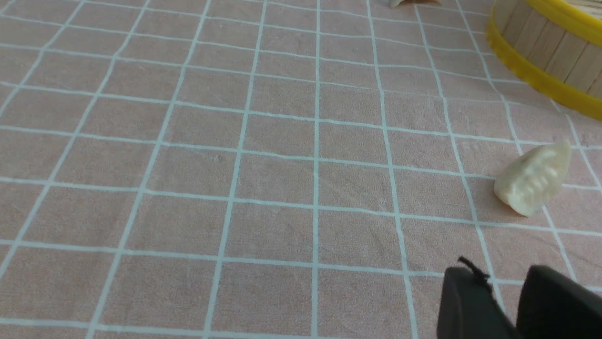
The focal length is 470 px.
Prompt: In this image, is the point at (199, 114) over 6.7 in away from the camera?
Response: yes

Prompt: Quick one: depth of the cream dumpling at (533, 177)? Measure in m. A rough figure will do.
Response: Depth: 0.30 m.

